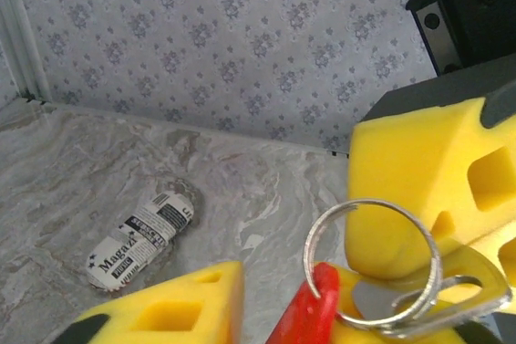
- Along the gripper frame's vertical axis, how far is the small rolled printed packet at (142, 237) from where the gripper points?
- Down by 23.0 centimeters
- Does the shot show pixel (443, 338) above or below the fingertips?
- Below
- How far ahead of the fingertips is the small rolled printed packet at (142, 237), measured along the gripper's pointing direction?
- Around 28.9 centimeters
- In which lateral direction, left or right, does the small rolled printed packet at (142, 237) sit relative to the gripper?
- Left
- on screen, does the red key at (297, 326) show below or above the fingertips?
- Below
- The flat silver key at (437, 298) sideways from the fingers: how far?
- Right by 3.0 centimeters
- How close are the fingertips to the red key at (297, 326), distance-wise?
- Around 3.1 centimeters
